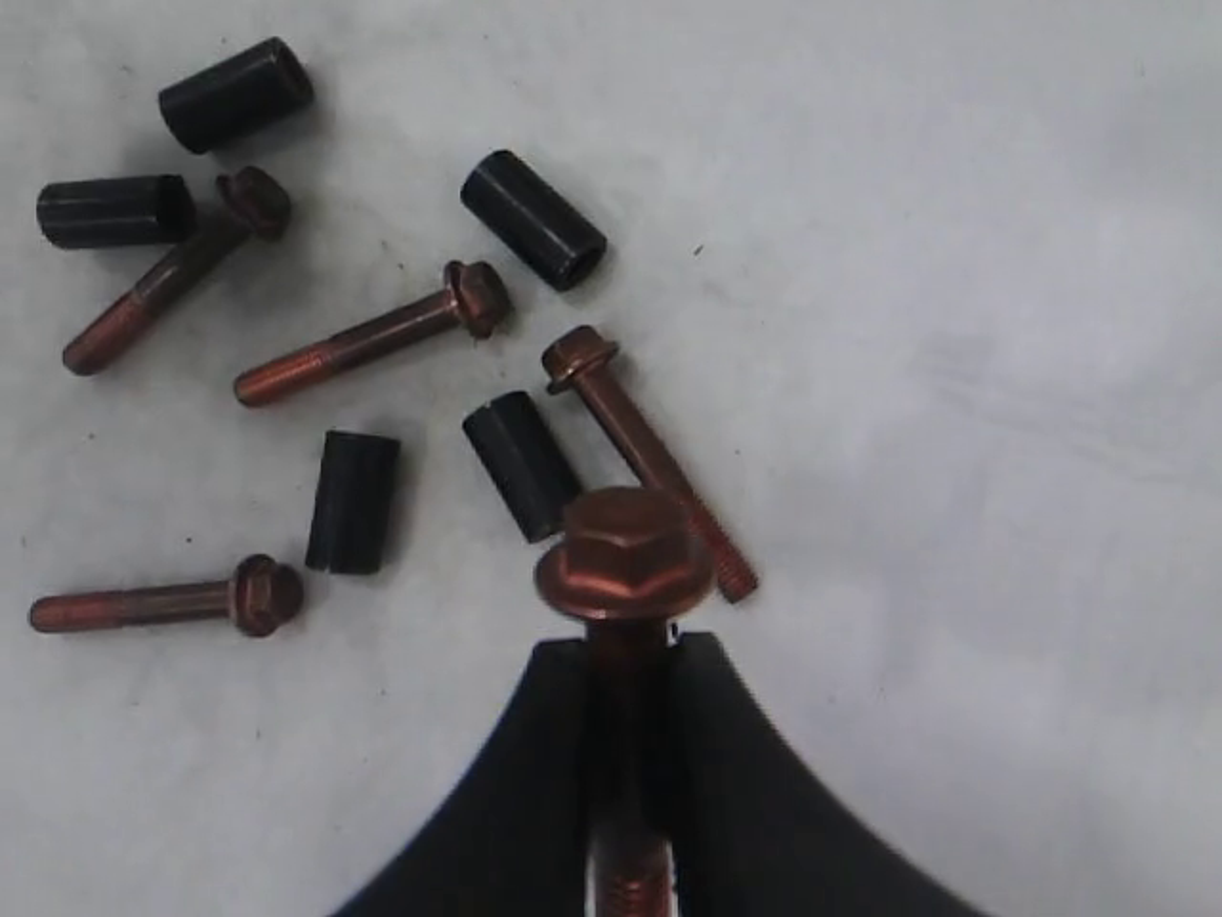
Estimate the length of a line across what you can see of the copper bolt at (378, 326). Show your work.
True size ≈ 6.2 cm
Endpoints: (273, 359), (505, 288)
Size in pixels = √((505 − 273)² + (359 − 288)²) = 243 px
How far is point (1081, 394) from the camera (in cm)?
20.7
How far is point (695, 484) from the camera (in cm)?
22.0
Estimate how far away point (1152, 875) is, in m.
0.20
